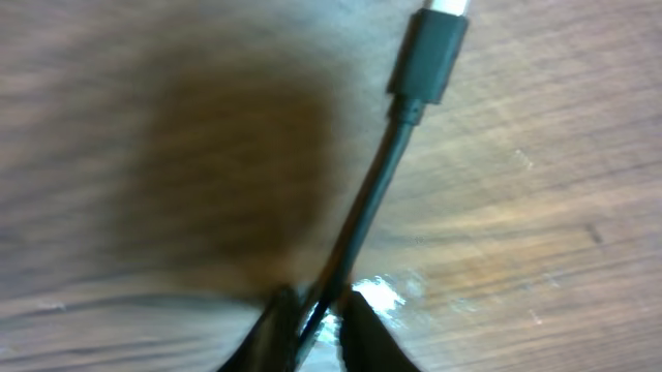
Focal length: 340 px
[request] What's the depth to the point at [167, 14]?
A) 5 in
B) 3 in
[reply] B) 3 in
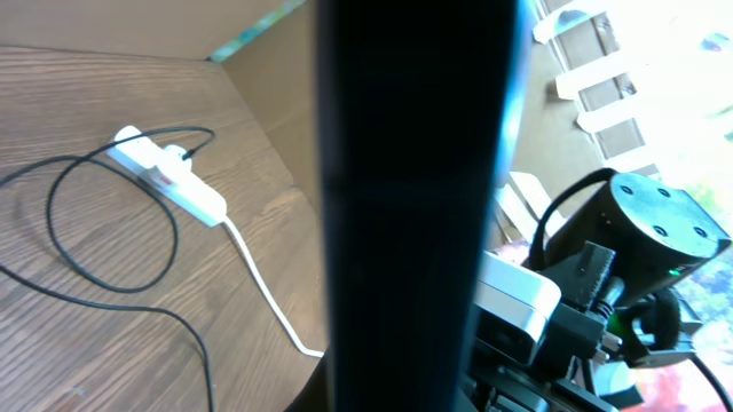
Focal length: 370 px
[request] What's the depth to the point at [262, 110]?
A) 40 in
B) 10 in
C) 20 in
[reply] A) 40 in
